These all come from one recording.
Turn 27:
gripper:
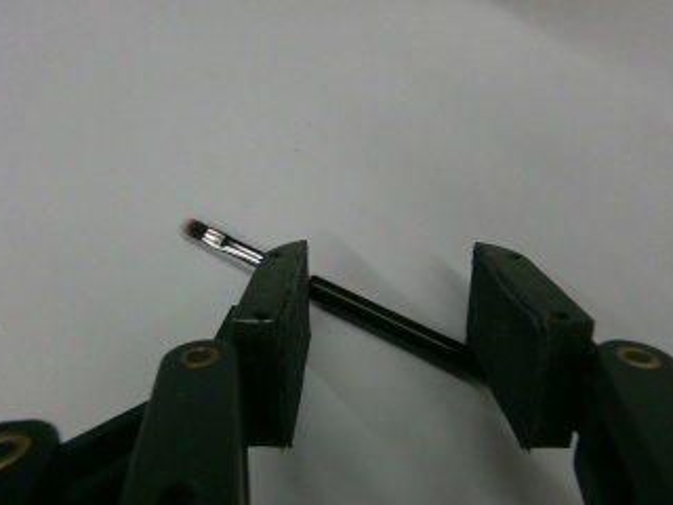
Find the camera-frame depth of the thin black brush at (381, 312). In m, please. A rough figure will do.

0.11 metres

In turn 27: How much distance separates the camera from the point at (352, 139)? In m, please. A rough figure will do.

0.13 metres

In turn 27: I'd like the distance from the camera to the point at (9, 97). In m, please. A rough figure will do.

0.14 metres

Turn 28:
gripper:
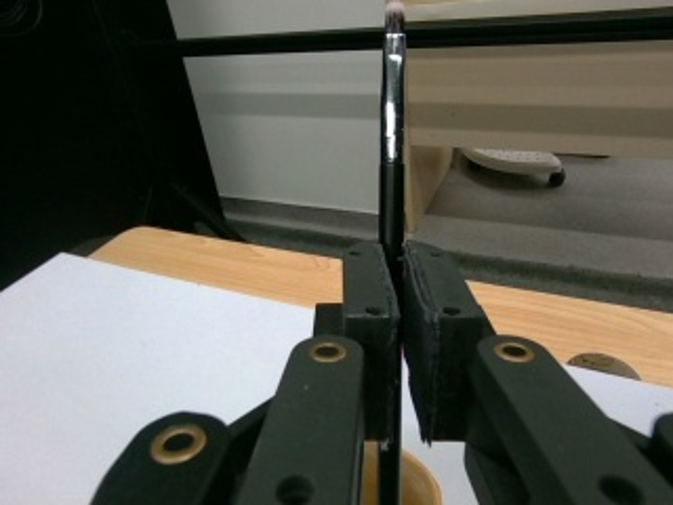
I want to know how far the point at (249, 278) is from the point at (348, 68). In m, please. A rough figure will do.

1.04 metres

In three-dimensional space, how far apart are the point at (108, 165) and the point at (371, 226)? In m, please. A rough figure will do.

0.84 metres

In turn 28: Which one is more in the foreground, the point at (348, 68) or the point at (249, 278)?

The point at (249, 278)

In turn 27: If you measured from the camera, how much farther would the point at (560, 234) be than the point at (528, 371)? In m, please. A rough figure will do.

0.05 metres

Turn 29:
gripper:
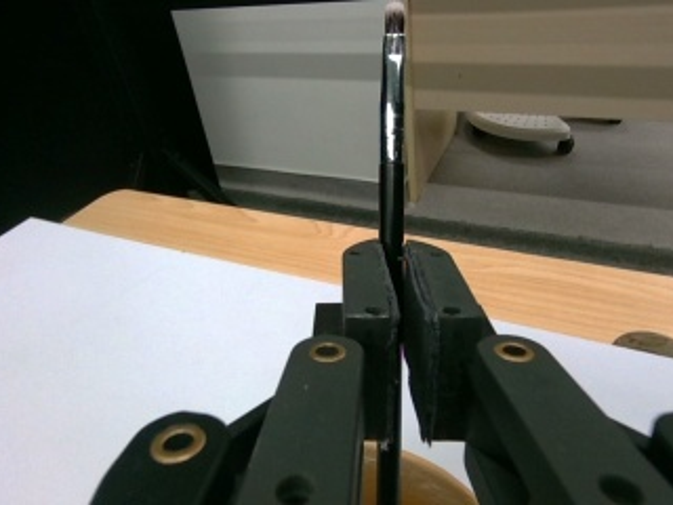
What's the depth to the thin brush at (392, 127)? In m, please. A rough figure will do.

0.09 metres

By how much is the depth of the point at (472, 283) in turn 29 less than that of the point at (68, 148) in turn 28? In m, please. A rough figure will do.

0.83 metres

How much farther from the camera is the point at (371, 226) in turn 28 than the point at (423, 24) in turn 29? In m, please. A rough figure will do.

0.43 metres

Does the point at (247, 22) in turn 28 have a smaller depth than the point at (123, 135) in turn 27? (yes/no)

No

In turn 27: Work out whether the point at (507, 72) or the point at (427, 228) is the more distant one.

The point at (507, 72)

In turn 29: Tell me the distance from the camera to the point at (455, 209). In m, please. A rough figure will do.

1.48 metres

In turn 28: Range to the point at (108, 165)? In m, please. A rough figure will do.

1.27 metres

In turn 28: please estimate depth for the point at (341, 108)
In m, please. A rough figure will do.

1.41 metres

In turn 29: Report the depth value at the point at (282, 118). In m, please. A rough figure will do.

1.51 metres

